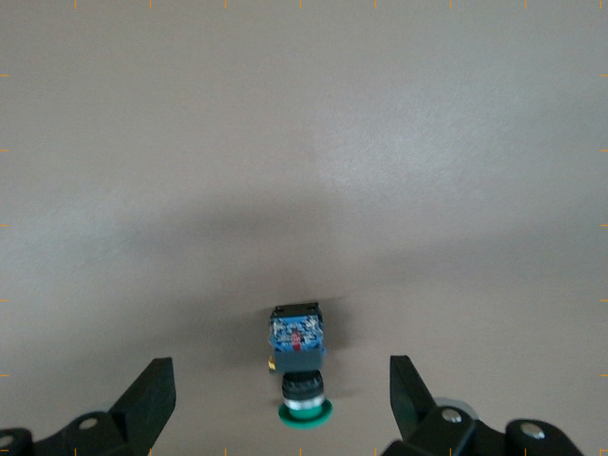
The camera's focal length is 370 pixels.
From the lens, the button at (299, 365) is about 10 inches away.
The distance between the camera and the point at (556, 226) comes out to 10 inches.
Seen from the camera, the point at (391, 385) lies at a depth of 6 inches.
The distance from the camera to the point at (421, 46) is 10 inches.
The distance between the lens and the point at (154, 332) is 11 inches.
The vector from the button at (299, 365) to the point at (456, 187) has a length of 6 inches.
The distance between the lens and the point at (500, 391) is 11 inches.
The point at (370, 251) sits 10 inches from the camera.
